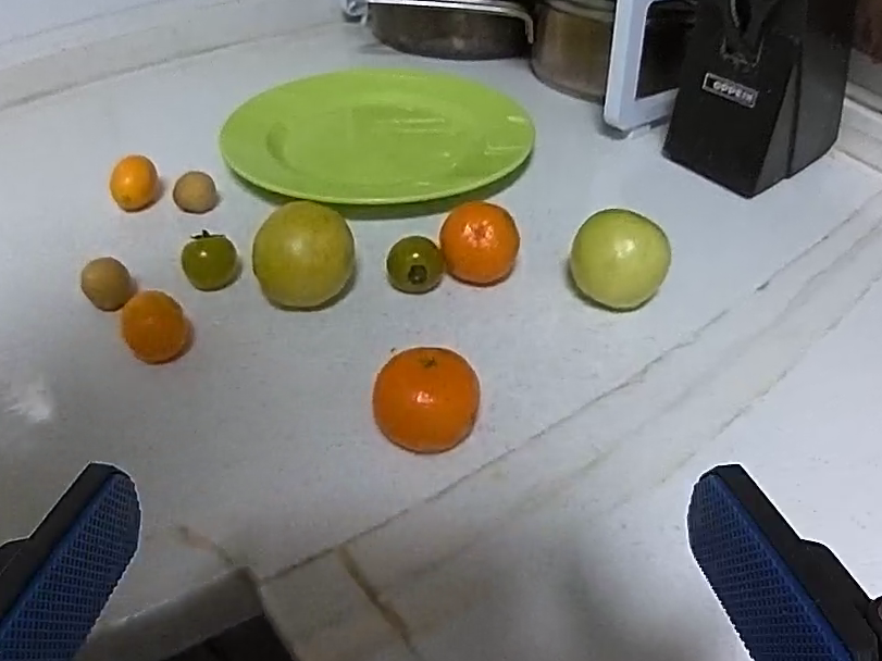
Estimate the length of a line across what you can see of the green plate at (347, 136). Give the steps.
True span ≈ 21.7 cm
Opposite edges: (220, 138), (533, 138)
Span in the image = 533 − 220 = 313 px
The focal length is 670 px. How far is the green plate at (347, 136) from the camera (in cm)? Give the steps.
Distance = focal length × true span / span in the image = 670 × 21.7 / 313 = 46.5 cm
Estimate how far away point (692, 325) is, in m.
0.321
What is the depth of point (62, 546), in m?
0.079
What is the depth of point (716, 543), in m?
0.095
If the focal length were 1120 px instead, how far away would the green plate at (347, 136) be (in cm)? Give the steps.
Distance = focal length × true span / span in the image = 1120 × 21.7 / 313 = 77.6 cm
